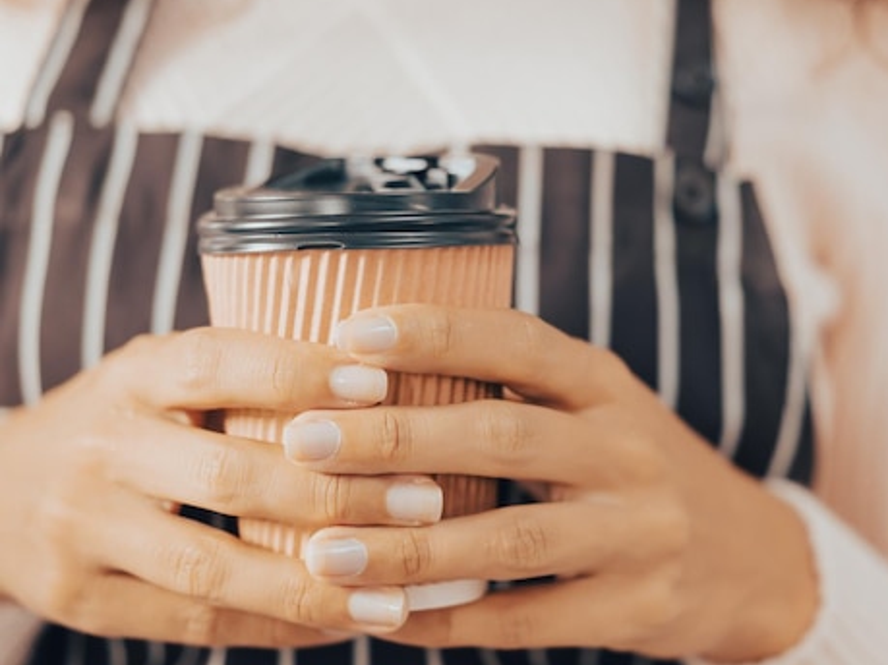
Q: Measure the width of the paper coffee cup from the image. Measure in cm.
A: 8.5 cm.
Q: Distance from the paper coffee cup at pixel (358, 269) to the black plastic lid at pixel (364, 205)? Measure in cm.
A: 2.0 cm.
Q: What's the real length of the black plastic lid, longest dimension? Measure in cm.
A: 8.8 cm.
Q: Measure longest side of the paper coffee cup. Measure in cm.
A: 12.9 cm.
